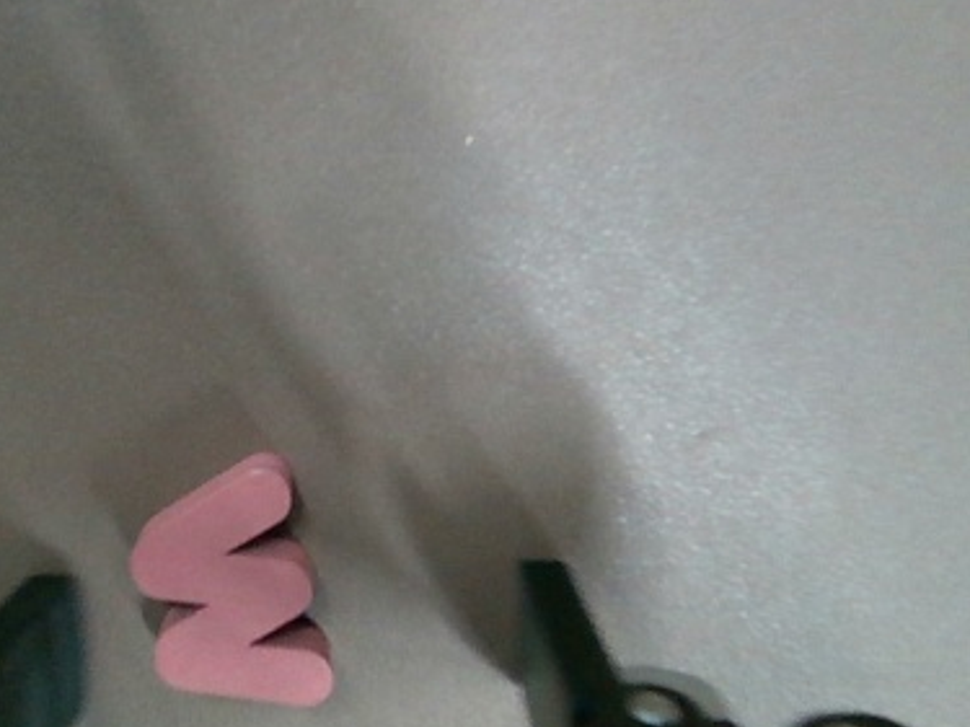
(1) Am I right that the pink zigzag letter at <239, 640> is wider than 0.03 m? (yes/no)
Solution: No
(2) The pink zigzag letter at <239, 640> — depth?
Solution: The camera is 14.0 cm from the pink zigzag letter at <239, 640>.
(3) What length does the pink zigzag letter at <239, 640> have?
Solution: About 3.1 cm.
